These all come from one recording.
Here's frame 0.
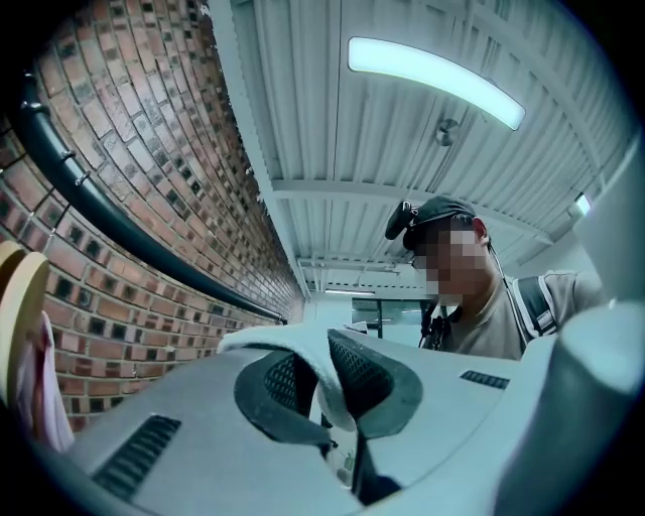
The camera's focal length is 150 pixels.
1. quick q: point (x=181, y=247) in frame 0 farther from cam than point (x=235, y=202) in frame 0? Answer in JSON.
{"result": false}
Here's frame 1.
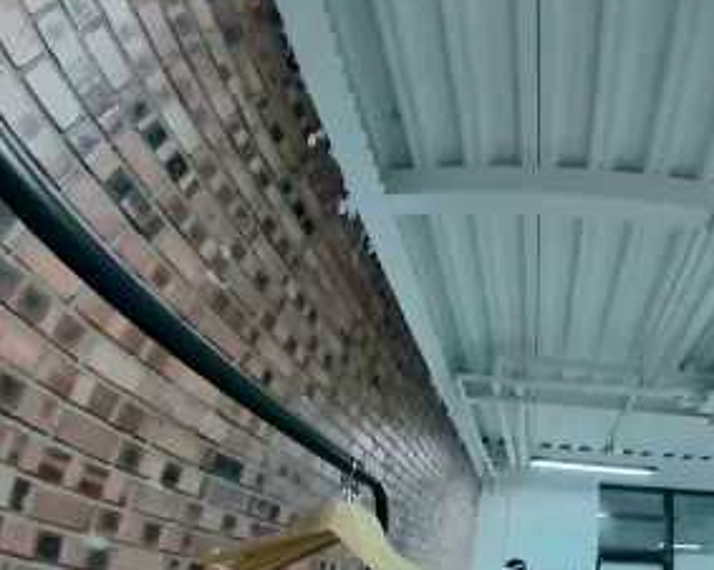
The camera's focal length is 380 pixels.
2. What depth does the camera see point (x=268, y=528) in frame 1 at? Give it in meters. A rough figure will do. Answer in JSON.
{"result_m": 0.9}
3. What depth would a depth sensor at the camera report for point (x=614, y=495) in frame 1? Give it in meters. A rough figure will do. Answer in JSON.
{"result_m": 3.2}
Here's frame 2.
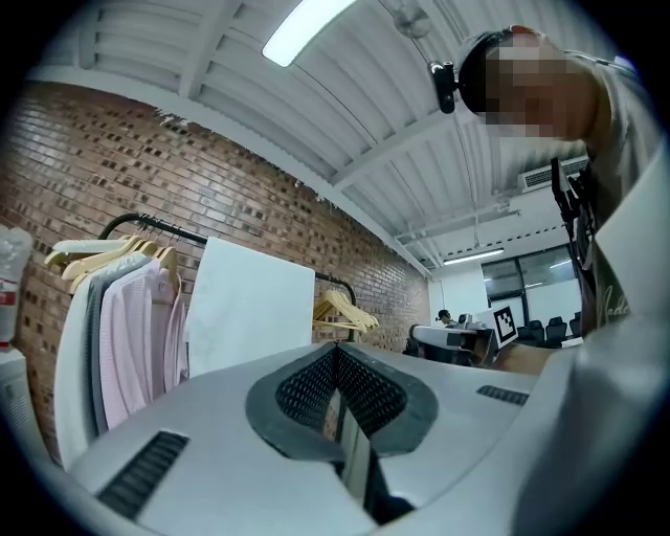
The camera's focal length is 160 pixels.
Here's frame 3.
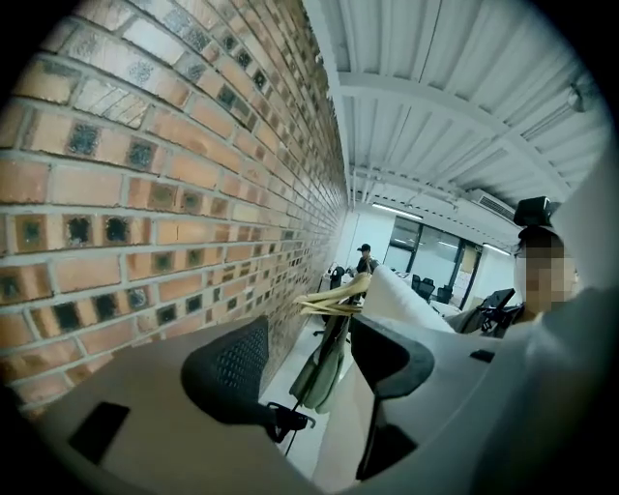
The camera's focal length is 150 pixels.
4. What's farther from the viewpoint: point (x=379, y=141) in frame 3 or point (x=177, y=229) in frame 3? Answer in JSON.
{"result": "point (x=379, y=141) in frame 3"}
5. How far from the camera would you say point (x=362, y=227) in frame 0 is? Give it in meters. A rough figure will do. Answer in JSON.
{"result_m": 2.2}
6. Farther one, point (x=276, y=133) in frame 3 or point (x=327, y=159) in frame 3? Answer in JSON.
{"result": "point (x=327, y=159) in frame 3"}
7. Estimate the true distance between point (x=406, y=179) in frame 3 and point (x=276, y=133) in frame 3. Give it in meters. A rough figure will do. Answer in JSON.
{"result_m": 2.5}
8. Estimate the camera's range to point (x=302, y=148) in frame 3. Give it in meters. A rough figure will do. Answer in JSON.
{"result_m": 0.6}
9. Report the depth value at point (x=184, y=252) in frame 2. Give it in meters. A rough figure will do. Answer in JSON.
{"result_m": 0.6}
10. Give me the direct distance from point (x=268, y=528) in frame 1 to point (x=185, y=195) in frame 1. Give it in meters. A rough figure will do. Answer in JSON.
{"result_m": 0.8}
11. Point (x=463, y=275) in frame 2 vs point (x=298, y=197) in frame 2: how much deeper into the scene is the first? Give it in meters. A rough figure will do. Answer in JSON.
{"result_m": 1.9}
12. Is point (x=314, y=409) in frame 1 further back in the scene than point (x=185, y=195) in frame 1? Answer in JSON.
{"result": true}
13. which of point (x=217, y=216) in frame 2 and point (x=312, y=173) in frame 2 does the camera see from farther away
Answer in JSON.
{"result": "point (x=312, y=173) in frame 2"}
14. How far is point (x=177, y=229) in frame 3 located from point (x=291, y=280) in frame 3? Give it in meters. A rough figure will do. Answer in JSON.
{"result_m": 0.8}
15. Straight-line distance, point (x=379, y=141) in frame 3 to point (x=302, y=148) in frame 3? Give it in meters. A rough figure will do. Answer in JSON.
{"result_m": 1.7}
